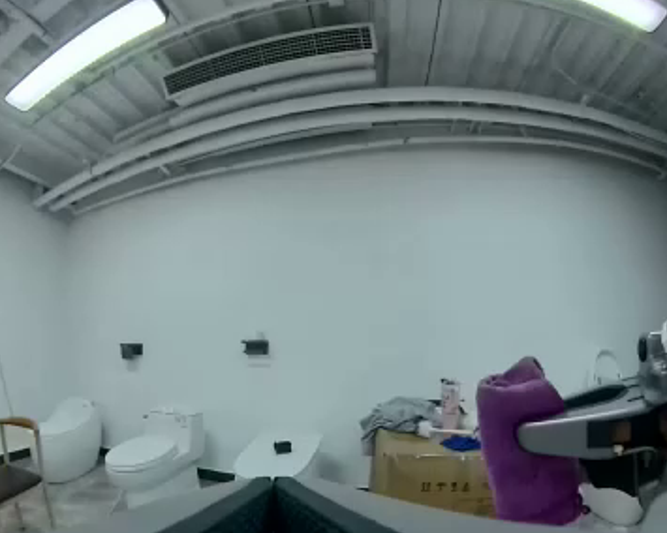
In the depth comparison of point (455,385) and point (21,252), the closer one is point (455,385).
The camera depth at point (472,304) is 183 centimeters.
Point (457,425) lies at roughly 125 centimeters from the camera.
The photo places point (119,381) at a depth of 187 centimeters.
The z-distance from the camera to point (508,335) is 177 centimeters.
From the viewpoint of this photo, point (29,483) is 55 centimeters away.
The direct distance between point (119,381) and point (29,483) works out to 141 centimeters.
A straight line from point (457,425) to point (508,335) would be 81 centimeters long.
